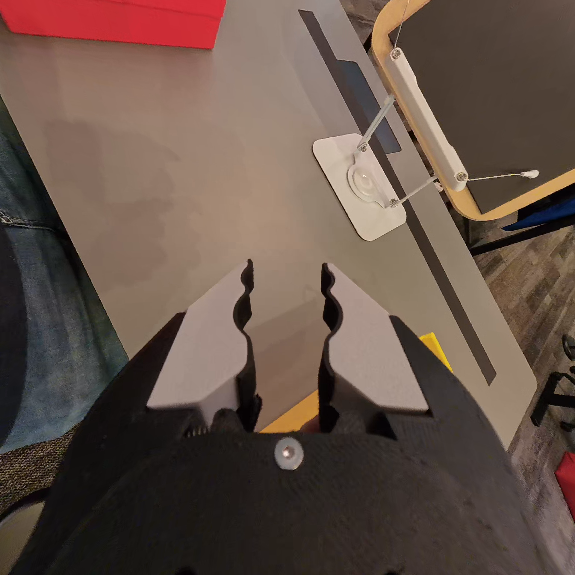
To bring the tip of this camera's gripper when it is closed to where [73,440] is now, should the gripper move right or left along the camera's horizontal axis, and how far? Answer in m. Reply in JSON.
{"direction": "left", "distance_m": 0.049}

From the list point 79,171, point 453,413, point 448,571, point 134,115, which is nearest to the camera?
point 448,571

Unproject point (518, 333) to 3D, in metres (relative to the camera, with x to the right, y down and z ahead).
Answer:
(1.913, 0.378, 1.994)

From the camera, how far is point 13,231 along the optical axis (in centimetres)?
28.0

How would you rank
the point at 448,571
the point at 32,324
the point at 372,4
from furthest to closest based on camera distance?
the point at 372,4
the point at 32,324
the point at 448,571

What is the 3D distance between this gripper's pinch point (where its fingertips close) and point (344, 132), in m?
0.510

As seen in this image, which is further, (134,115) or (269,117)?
(269,117)

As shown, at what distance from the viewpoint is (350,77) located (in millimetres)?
586

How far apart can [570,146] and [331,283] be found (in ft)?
1.423

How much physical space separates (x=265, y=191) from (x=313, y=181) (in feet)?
0.353

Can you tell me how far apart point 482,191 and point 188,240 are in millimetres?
415

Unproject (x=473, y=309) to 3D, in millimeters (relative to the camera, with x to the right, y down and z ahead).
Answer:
(444, 52, 577)

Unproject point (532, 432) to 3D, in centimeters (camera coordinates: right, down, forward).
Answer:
(177.8, 105.3, 175.0)

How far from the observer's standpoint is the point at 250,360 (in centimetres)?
7.5

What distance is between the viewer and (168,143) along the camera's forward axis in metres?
0.348

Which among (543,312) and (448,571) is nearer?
(448,571)

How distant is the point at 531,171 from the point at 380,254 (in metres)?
0.231

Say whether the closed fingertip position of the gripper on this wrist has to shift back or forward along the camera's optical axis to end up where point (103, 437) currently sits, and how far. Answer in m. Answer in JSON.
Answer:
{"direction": "back", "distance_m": 0.097}

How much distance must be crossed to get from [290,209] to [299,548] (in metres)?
0.416

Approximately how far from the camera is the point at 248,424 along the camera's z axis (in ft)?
0.980

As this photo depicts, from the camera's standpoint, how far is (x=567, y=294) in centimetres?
259.9

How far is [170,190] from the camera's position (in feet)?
1.095

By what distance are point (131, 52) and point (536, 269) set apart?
3.426 m

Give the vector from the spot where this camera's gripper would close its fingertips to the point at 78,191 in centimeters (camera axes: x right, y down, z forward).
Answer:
(-24.8, -9.9, 13.3)

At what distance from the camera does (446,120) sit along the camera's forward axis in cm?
33.4

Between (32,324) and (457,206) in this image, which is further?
(457,206)

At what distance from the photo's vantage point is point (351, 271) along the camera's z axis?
442 mm
